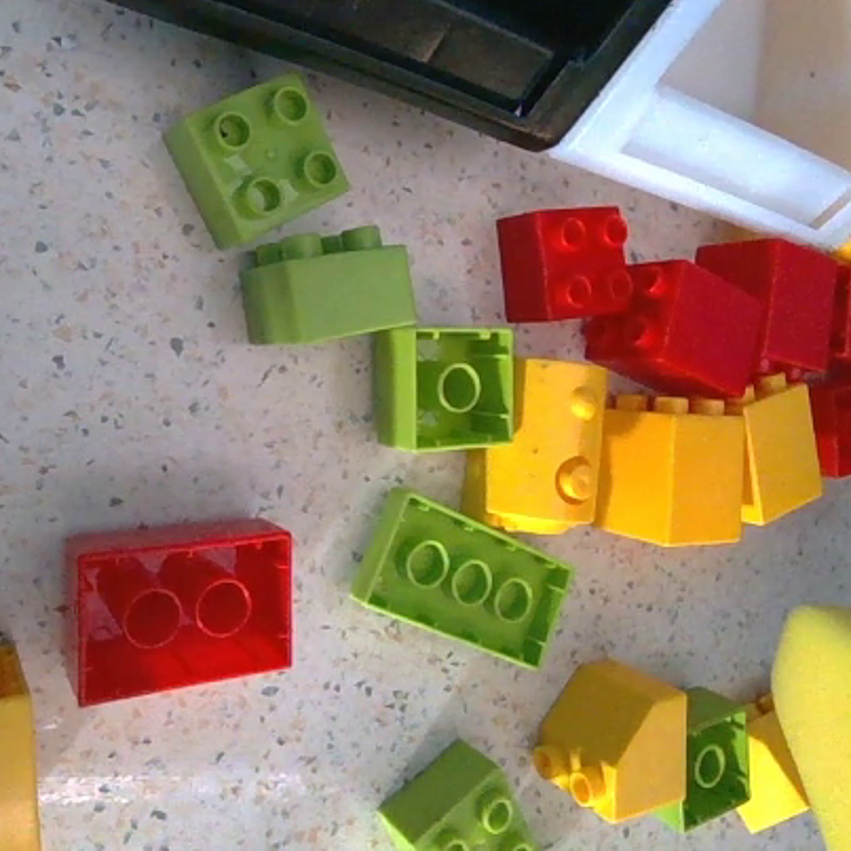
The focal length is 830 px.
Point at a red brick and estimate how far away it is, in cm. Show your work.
Position in the image: (182, 609)
Edges: (73, 621), (291, 599)
Size in pixels = √((291 - 73)² + (621 - 599)²) = 219 px
Real size ≈ 4.9 cm
Distance from the camera = focal length · real size / size in pixels = 830 · 4.9 / 219 = 18.6 cm
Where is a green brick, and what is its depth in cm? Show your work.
Position in the image: (463, 577)
Edges: (442, 635), (485, 527)
Size in pixels = √((485 - 442)² + (635 - 527)²) = 116 px
Real size ≈ 3.2 cm
Distance from the camera = focal length · real size / size in pixels = 830 · 3.2 / 116 = 22.9 cm
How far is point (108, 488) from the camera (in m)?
0.19
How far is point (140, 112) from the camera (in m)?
0.20
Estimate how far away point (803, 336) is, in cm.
26.4
